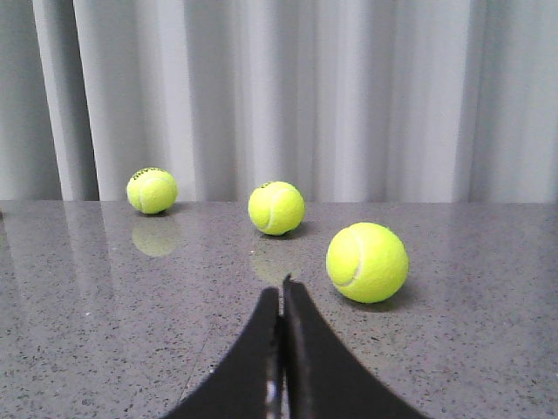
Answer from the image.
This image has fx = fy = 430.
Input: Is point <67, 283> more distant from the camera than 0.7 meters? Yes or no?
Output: no
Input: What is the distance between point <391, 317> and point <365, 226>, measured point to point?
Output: ~0.074 meters
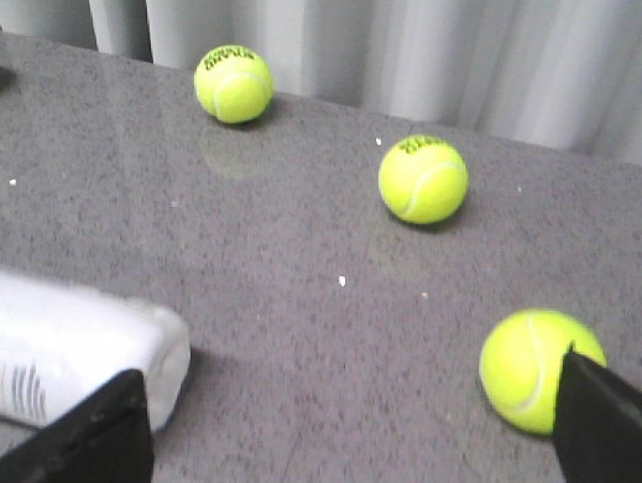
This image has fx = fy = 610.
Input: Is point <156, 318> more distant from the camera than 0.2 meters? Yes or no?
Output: yes
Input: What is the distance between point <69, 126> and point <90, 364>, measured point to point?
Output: ~0.324 meters
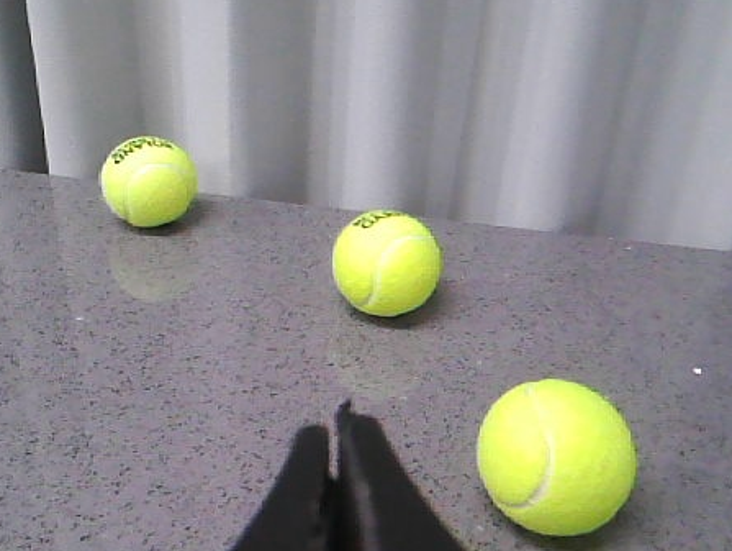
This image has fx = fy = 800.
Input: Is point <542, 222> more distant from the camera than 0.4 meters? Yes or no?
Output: yes
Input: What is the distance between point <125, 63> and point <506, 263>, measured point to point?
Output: ~0.346 meters
